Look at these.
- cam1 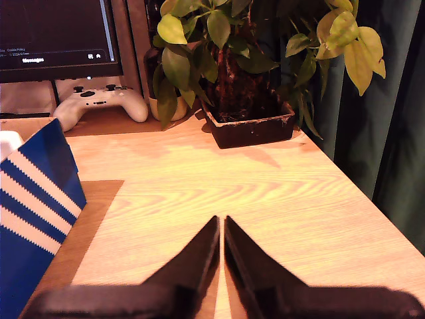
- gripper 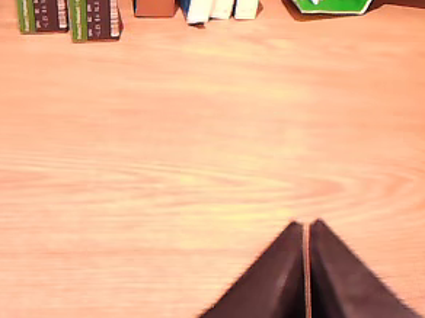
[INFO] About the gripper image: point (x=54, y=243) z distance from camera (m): 0.32
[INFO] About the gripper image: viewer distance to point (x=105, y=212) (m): 0.33
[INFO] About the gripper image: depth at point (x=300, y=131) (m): 0.39
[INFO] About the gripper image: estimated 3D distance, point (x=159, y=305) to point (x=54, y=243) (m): 0.06
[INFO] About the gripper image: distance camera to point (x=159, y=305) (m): 0.29
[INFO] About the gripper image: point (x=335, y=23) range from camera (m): 0.51
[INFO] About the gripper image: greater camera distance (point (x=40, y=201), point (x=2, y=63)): point (x=2, y=63)
